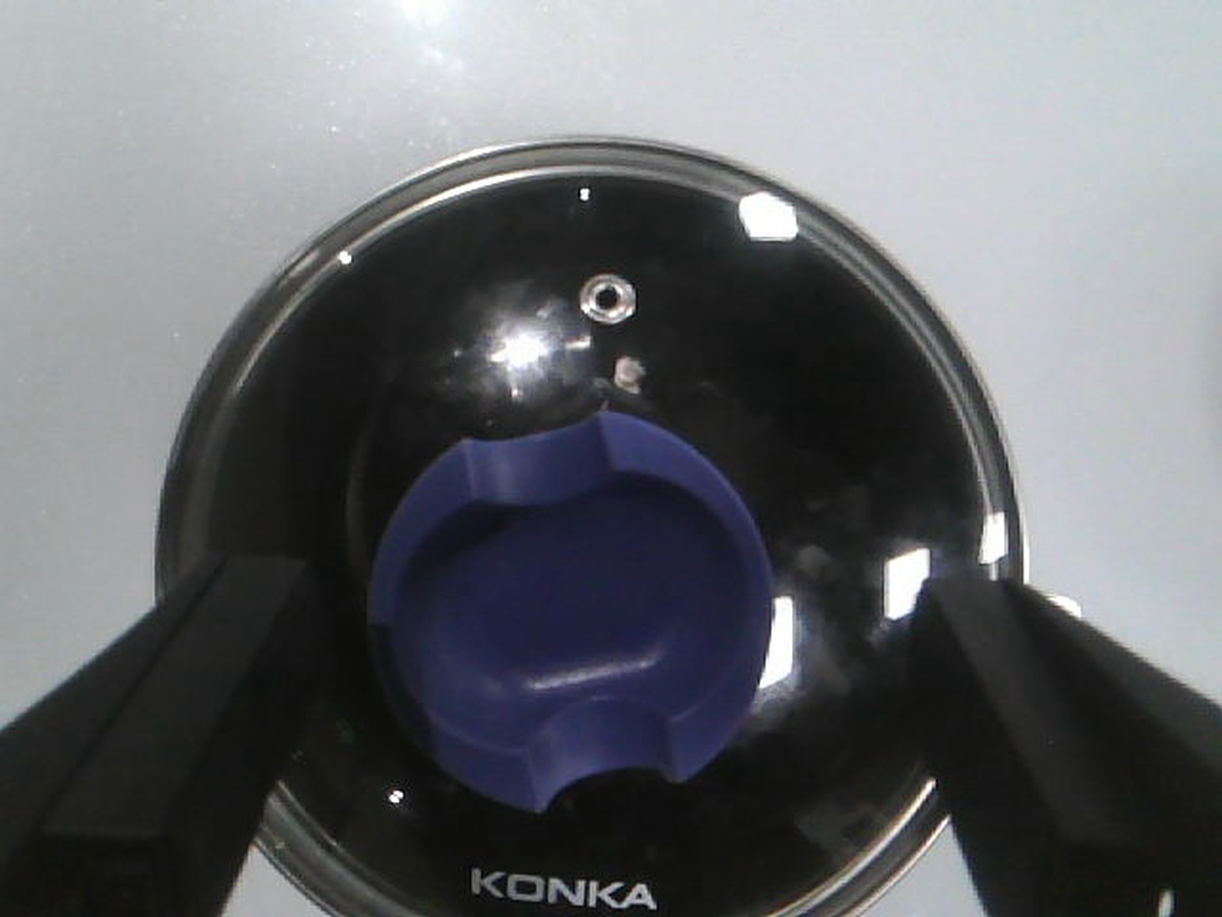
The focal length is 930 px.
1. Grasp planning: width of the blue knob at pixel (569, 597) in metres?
0.060
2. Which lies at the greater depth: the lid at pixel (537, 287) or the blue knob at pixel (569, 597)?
lid
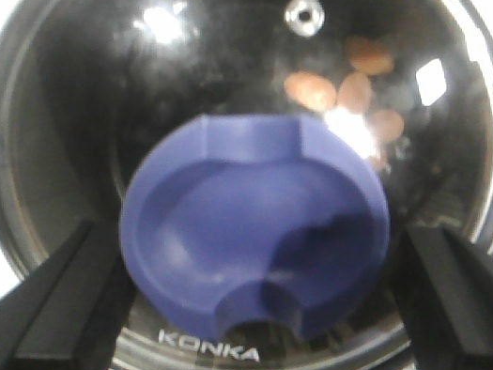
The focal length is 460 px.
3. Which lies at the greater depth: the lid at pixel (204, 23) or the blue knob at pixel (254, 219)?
lid
